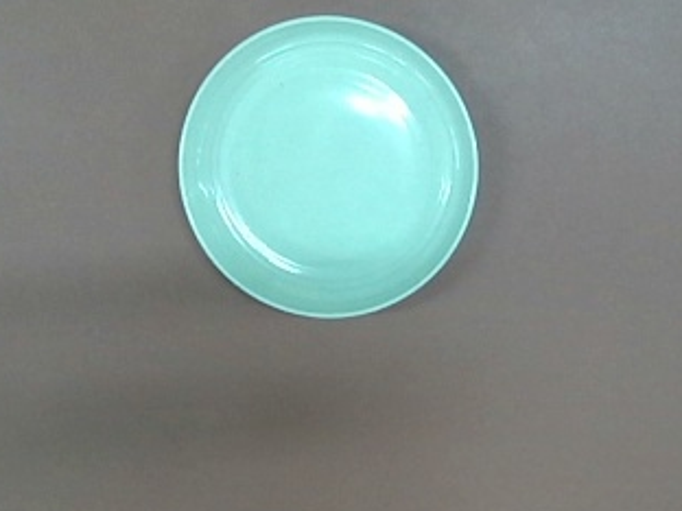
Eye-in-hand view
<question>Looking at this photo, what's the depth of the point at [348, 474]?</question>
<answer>Approx. 24.3 inches.</answer>
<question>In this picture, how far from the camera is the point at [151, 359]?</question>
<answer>Approx. 24.3 inches.</answer>
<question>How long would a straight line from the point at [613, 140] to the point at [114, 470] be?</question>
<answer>Approx. 16.9 inches.</answer>
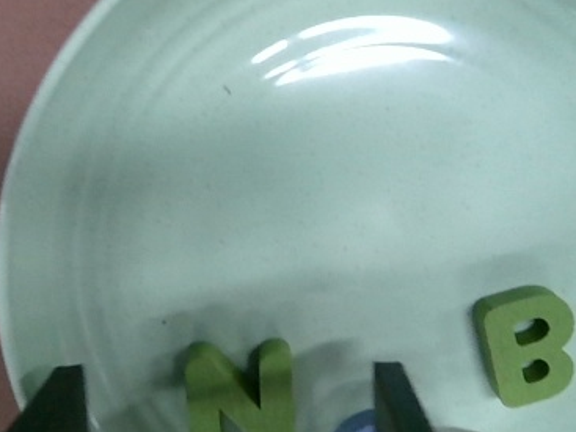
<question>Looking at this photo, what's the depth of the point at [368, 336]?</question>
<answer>Approx. 6.9 inches.</answer>
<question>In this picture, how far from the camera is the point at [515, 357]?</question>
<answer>Approx. 6.8 inches.</answer>
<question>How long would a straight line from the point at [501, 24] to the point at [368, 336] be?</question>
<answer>Approx. 3.6 inches.</answer>
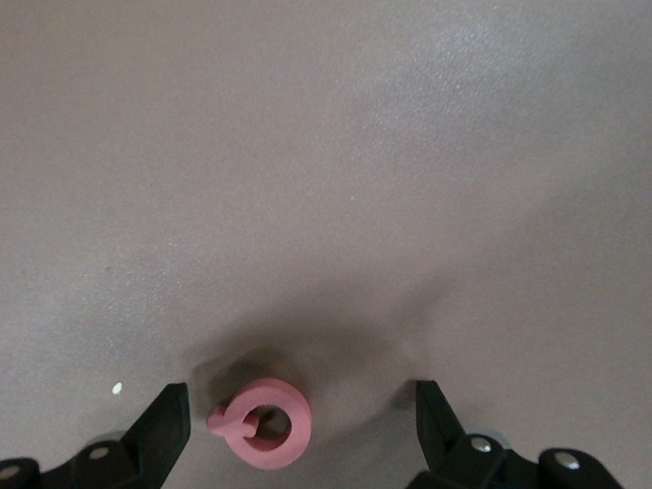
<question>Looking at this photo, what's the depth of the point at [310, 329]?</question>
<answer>Approx. 5.9 inches.</answer>
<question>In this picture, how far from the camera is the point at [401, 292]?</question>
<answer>Approx. 5.8 inches.</answer>
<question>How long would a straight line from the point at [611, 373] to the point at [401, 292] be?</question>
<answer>Approx. 3.4 inches.</answer>
